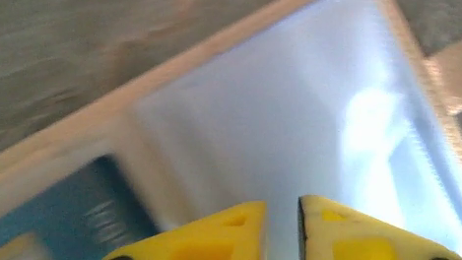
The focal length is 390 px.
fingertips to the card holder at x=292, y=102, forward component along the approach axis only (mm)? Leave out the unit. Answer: 23
